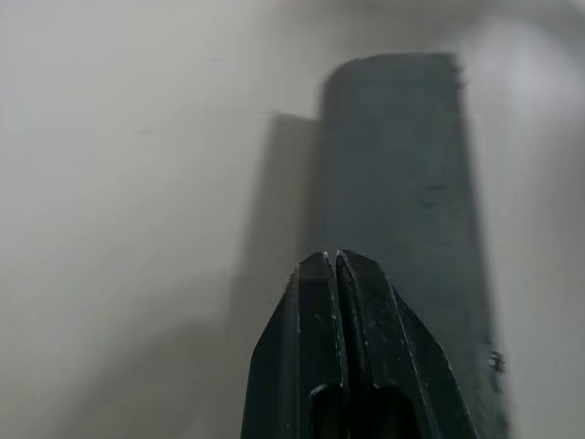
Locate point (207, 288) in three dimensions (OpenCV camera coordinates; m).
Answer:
(-0.027, 0.023, 0.129)

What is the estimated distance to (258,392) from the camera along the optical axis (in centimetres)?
5.7

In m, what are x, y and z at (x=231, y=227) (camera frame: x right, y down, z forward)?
(-0.022, 0.003, 0.142)

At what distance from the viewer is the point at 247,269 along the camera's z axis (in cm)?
13.5

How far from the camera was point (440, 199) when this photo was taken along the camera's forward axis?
0.397 feet

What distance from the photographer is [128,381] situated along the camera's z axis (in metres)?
0.110

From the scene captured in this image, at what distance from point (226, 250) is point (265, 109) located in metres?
0.067

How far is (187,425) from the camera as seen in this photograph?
0.106m

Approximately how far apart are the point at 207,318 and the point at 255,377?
2.67 inches

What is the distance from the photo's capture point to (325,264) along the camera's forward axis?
83 mm

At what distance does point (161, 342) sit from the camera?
0.117 metres

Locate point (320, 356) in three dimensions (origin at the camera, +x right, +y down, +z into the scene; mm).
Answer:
(4, 21, 61)

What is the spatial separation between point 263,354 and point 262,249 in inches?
3.03

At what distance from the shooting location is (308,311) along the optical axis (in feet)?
0.224

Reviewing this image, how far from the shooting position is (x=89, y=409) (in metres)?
0.105
